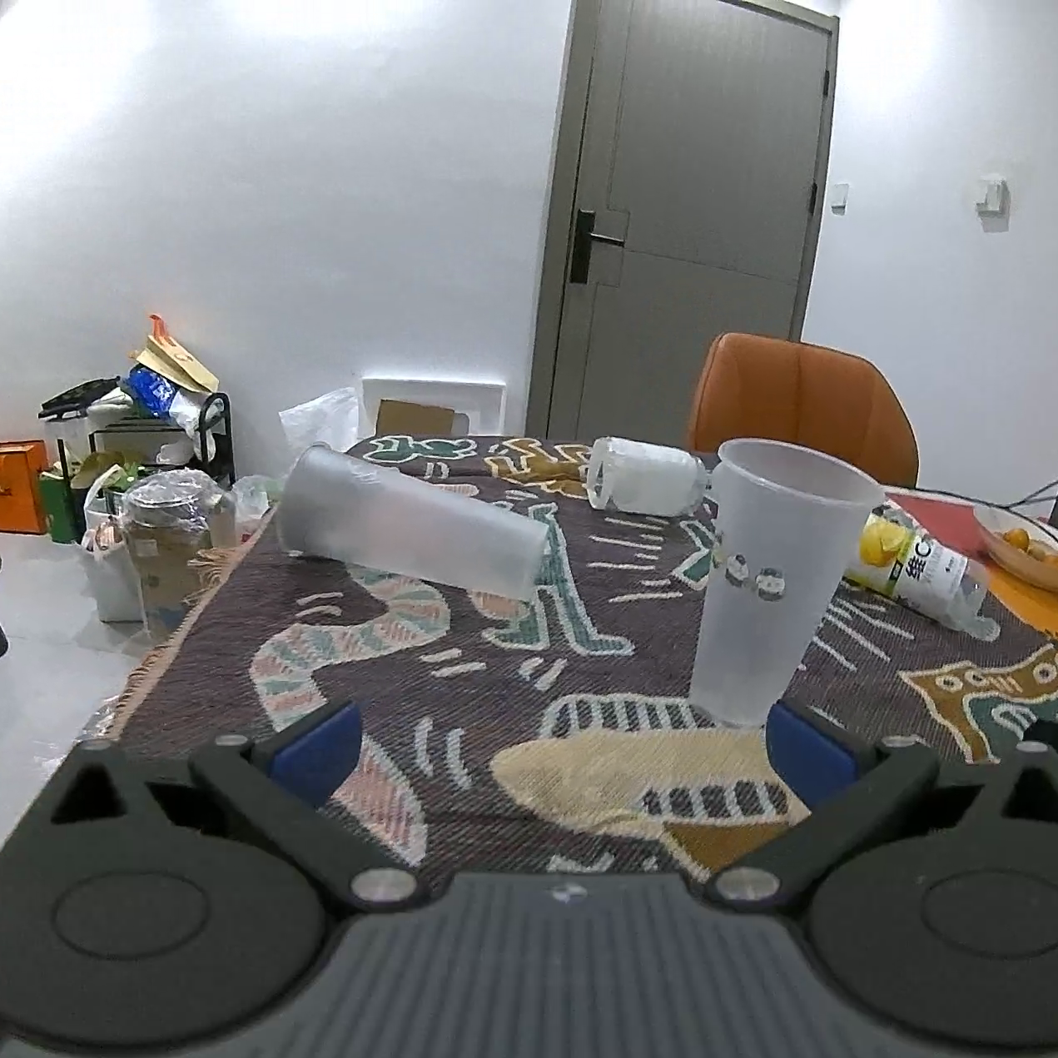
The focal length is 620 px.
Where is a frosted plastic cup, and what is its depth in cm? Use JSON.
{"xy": [772, 583], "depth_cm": 27.8}
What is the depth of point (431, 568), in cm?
41.4
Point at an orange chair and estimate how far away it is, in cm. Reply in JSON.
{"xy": [807, 404], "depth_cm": 103.0}
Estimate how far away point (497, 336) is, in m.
1.778
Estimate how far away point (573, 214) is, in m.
1.627
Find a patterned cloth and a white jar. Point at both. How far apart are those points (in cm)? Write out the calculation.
Patterned cloth: pixel (439, 666), depth: about 34.8 cm
White jar: pixel (644, 488), depth: about 55.7 cm
Offset in the image plane: about 19.0 cm
Depth offset = 55.7 - 34.8 = 20.9 cm
Straight-line distance = sqrt(offset in the image plane^2 + depth offset^2) = sqrt(19.0^2 + 20.9^2) = 28.2 cm
